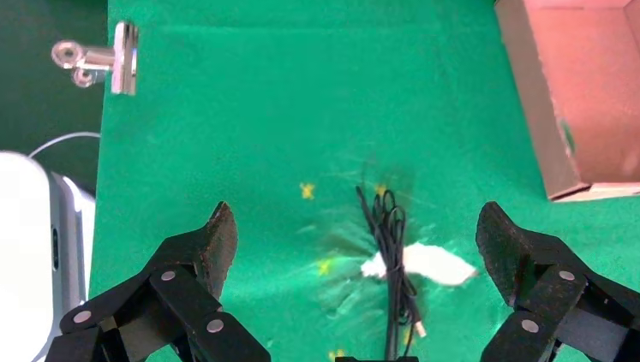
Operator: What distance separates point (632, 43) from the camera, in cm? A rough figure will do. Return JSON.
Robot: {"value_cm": 44}
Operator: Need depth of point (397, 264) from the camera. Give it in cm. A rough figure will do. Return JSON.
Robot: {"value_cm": 32}
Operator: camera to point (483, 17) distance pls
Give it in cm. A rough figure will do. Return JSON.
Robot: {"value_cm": 42}
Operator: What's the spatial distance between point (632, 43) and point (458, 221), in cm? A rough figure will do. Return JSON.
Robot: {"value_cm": 33}
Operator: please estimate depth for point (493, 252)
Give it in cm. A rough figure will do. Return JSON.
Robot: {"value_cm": 13}
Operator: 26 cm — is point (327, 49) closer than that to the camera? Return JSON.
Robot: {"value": false}
